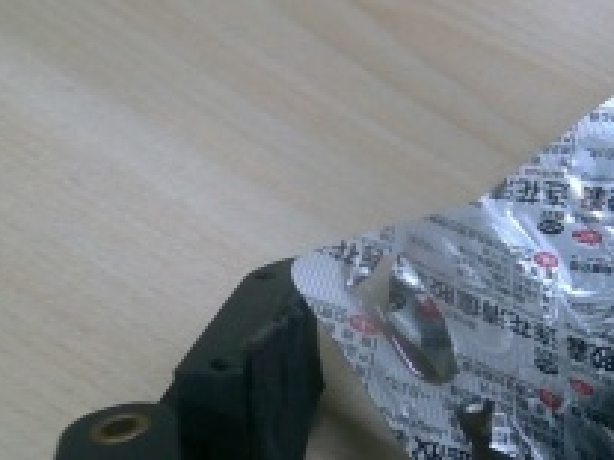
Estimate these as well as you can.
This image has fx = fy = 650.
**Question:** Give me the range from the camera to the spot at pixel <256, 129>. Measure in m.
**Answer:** Approx. 0.133m.

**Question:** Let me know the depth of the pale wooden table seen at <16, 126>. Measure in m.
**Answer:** Approx. 0.135m.

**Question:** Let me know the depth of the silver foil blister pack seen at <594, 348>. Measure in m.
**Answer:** Approx. 0.084m.

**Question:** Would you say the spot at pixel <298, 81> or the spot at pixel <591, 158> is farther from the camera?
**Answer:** The spot at pixel <298, 81>.

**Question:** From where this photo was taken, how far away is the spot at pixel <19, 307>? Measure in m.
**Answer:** Approx. 0.119m.

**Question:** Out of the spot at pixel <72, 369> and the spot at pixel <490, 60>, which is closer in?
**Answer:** The spot at pixel <72, 369>.

